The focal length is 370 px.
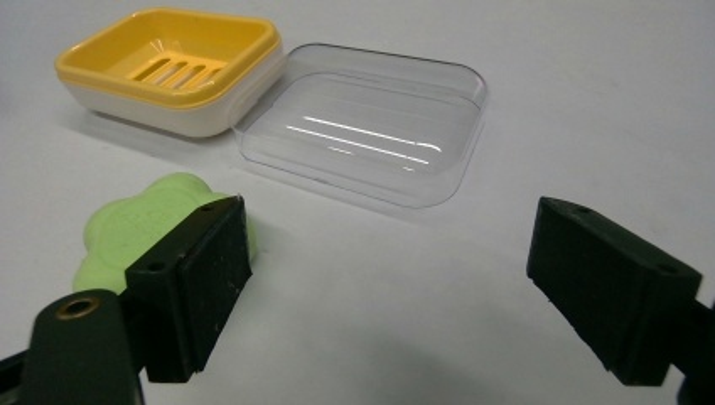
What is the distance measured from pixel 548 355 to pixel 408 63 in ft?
0.643

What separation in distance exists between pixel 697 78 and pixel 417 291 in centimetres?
22.2

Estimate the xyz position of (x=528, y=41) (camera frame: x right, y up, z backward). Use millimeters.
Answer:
(124, 116, -263)

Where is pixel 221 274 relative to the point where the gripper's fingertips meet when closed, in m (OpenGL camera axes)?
(-0.039, -0.009, 0.031)

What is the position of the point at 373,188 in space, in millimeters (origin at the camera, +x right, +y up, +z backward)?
(8, 7, -184)

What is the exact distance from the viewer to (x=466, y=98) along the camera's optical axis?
0.224 metres

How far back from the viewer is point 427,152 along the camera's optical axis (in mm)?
197

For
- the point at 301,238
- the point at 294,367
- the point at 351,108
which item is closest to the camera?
the point at 294,367

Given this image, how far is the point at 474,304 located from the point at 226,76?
171mm

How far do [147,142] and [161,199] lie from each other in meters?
0.104

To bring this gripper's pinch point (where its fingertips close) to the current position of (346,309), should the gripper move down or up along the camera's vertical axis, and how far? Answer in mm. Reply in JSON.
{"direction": "down", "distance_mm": 36}

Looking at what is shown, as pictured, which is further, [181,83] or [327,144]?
[181,83]

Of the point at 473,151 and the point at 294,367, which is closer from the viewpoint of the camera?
the point at 294,367

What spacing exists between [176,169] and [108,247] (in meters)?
0.085

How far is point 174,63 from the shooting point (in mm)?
270

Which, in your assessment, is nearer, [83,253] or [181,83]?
[83,253]

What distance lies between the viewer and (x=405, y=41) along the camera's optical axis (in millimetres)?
277

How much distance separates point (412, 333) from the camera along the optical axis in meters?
0.137

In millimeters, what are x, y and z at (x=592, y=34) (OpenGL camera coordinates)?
(169, 120, -261)

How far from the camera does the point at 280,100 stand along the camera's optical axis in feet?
0.789

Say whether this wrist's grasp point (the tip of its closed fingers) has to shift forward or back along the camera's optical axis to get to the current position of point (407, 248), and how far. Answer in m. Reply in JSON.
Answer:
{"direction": "forward", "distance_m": 0.048}

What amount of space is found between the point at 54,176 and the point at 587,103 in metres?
0.315

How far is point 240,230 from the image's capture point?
0.093 m

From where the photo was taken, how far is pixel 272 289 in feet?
0.503

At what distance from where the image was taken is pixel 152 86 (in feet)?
0.654

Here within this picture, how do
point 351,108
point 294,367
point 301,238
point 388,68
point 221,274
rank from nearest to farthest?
point 221,274 < point 294,367 < point 301,238 < point 351,108 < point 388,68

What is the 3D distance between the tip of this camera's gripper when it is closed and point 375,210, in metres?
0.063
